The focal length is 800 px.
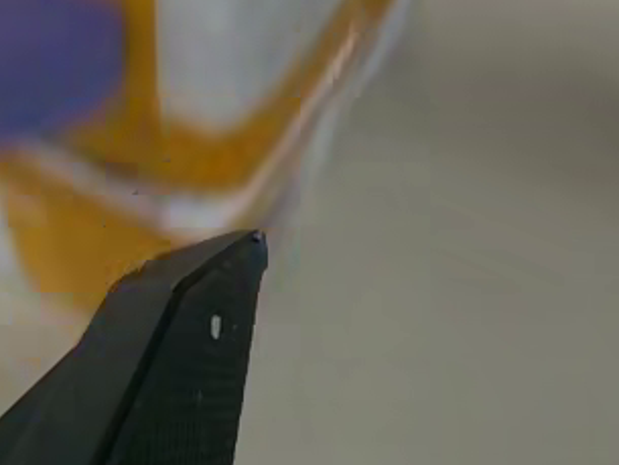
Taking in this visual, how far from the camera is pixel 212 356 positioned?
86 millimetres

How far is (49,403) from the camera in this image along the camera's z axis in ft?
0.22

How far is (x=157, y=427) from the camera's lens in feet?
0.23

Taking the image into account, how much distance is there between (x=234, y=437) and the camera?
0.09 meters

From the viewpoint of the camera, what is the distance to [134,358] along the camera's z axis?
71 millimetres

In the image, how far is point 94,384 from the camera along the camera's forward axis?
0.225 ft
